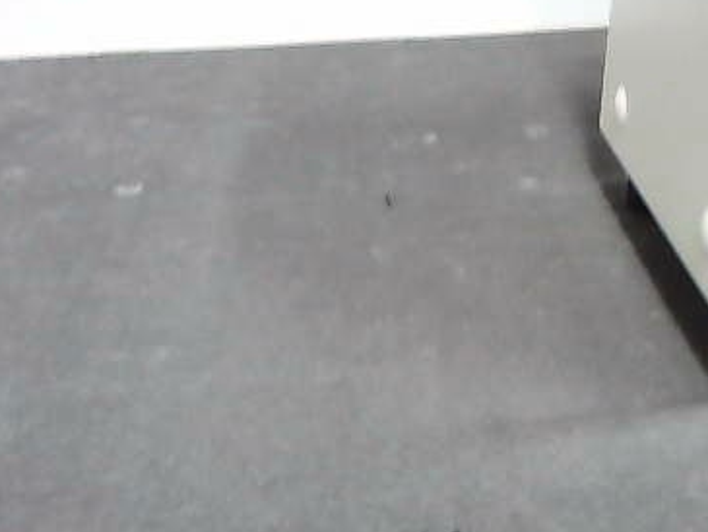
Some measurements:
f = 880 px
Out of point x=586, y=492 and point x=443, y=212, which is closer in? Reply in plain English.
The nearer one is point x=586, y=492.
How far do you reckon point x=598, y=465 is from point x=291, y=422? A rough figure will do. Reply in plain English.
Best guess: 11 centimeters.
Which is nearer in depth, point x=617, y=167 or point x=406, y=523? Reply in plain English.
I'd say point x=406, y=523.
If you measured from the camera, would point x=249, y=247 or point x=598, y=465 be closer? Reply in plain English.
point x=598, y=465
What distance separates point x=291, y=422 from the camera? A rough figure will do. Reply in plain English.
Approximately 32 centimeters.
